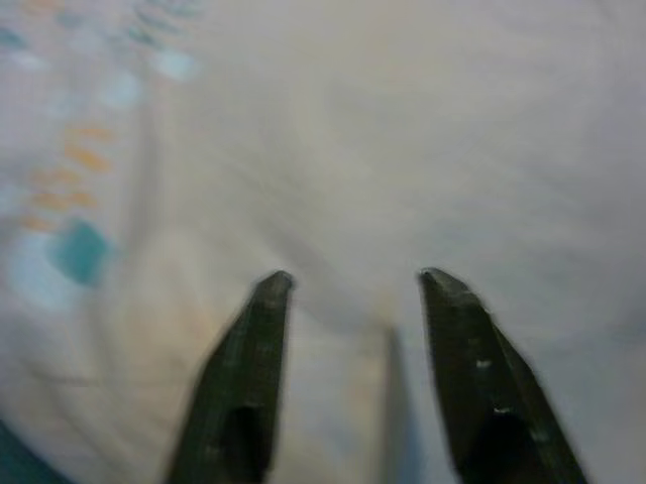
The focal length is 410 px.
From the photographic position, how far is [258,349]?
0.08 metres

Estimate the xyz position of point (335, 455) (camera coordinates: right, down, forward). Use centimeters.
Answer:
(0.3, 6.6, 12.6)

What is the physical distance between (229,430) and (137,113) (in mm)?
174

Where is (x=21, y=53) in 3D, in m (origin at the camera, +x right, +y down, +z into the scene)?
(-0.189, -0.116, 0.255)

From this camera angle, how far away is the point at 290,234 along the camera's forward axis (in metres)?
0.16

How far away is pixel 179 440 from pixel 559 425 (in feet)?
0.21

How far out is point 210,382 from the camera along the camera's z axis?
0.240 ft

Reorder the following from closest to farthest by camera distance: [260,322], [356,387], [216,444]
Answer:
[216,444]
[260,322]
[356,387]

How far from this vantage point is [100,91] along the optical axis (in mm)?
211

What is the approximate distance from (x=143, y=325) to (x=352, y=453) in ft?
0.27

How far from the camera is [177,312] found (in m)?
0.14

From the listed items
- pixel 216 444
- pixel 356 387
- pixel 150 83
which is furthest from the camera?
pixel 150 83

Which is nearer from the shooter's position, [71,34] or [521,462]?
[521,462]

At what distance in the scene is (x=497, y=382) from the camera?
2.85 inches

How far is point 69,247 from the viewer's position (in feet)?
0.55

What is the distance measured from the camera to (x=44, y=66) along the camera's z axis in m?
0.24

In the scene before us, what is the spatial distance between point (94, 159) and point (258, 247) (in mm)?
96

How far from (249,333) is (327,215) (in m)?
0.08

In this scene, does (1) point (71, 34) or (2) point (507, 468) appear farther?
(1) point (71, 34)

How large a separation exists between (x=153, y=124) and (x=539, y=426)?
0.621ft

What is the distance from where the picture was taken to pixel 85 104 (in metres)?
0.21

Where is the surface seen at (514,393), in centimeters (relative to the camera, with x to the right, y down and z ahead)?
(3.3, 2.7, 7.2)

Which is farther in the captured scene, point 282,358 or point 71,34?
point 71,34
